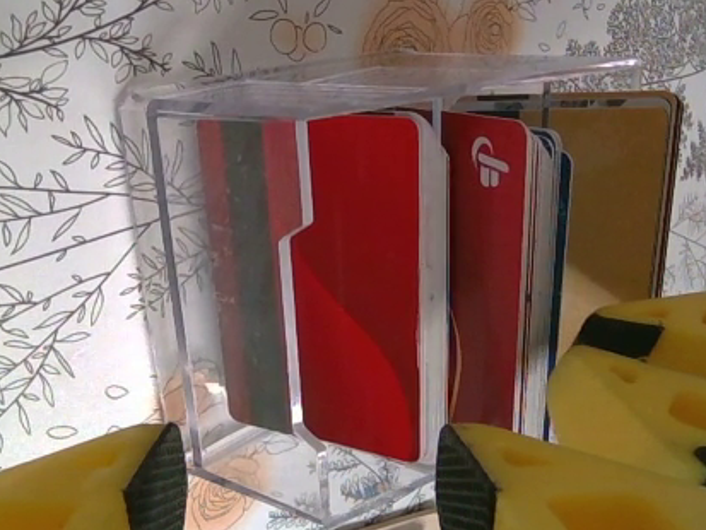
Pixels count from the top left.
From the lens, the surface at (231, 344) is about 179mm away.
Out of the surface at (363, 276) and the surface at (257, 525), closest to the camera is the surface at (363, 276).
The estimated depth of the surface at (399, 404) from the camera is 163mm.
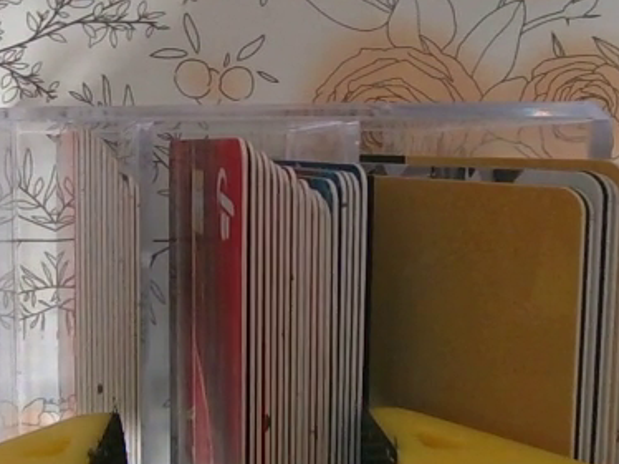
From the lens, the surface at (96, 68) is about 151mm away.
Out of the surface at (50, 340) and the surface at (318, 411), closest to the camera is the surface at (318, 411).
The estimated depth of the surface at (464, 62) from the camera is 150mm.
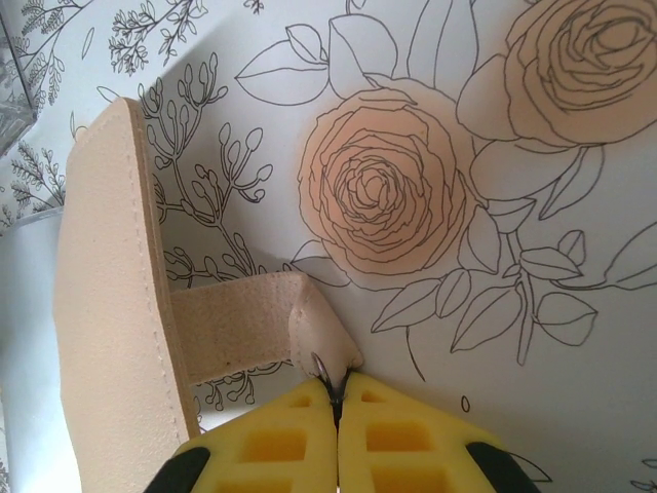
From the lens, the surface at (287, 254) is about 97mm away.
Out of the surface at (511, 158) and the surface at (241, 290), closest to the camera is the surface at (511, 158).
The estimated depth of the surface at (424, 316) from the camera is 82mm.
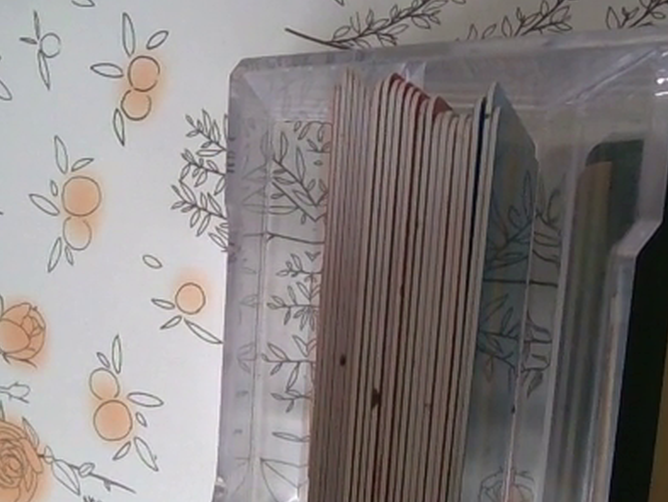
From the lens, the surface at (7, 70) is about 190mm away.
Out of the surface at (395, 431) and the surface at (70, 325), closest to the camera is the surface at (395, 431).
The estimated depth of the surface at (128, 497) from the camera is 178mm.
